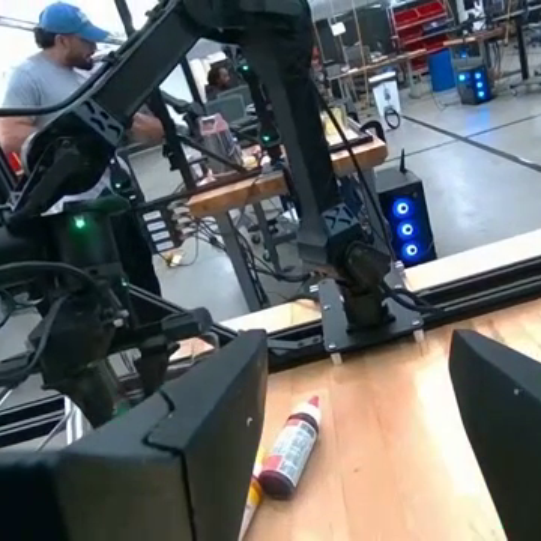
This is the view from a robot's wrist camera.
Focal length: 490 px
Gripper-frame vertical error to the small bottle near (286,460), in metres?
0.264 m down
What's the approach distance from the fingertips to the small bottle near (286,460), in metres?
Approximately 0.256 m
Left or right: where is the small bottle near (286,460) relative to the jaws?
Left
